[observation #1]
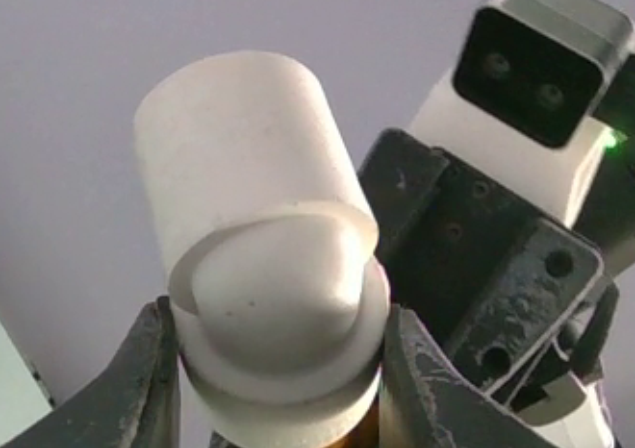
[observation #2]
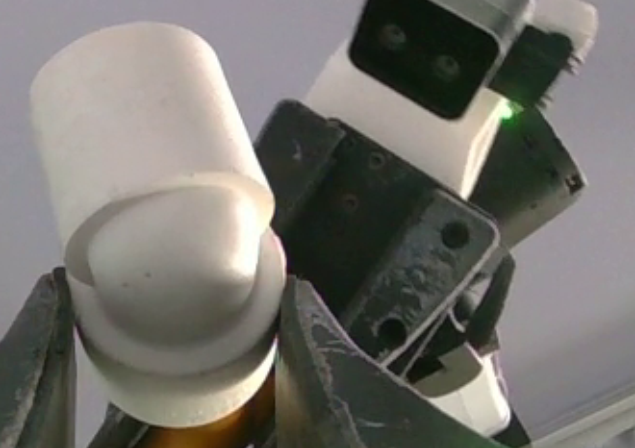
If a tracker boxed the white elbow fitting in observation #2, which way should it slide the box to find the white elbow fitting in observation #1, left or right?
Right.

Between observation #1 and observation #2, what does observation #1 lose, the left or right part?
Right.

